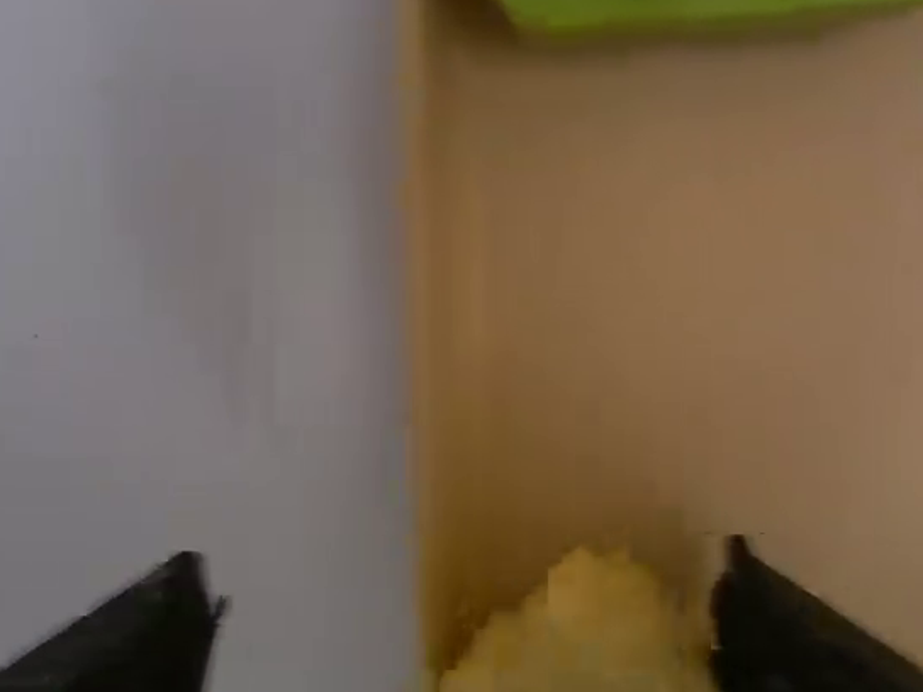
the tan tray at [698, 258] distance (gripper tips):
0.06 m
